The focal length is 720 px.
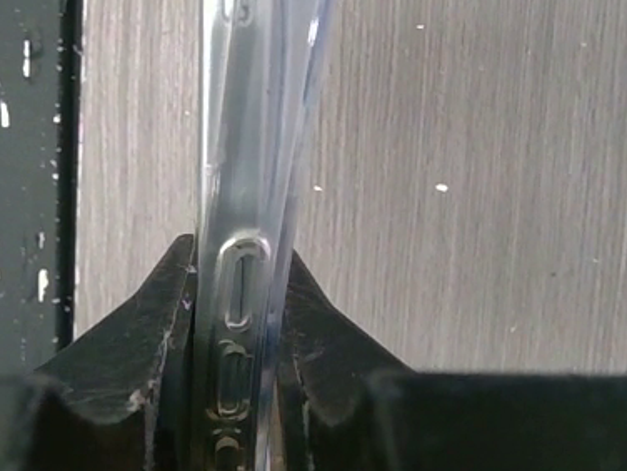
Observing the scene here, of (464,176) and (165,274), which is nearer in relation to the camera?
(165,274)

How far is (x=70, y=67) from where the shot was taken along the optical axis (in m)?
0.372

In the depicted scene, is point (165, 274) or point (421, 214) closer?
point (165, 274)

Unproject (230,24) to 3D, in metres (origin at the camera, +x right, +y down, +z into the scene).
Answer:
(-0.009, -0.022, 0.072)

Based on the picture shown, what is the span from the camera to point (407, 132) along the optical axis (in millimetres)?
366

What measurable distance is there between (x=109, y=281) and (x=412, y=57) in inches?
7.83

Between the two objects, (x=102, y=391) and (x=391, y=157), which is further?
(x=391, y=157)

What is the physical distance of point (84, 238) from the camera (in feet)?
1.261

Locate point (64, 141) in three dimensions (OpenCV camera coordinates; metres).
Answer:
(-0.135, -0.051, 0.377)

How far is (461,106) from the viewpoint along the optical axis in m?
0.362

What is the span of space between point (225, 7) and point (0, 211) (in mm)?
350

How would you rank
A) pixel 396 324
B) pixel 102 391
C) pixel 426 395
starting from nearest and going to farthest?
pixel 426 395 < pixel 102 391 < pixel 396 324

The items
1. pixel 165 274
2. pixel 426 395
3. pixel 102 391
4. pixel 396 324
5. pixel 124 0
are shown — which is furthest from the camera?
pixel 396 324

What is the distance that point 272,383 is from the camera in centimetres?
9.6

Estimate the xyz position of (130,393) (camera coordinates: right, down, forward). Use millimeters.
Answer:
(-19, 16, 75)

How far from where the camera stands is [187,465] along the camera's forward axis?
0.098m

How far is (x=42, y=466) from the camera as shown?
42 mm

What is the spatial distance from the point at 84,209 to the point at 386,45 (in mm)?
181

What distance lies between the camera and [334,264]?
38.2 cm

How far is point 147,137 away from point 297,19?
1.022ft

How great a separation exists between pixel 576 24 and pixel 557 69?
0.075 feet

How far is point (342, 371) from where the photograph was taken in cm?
8.4

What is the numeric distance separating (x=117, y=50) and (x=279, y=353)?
1.016ft
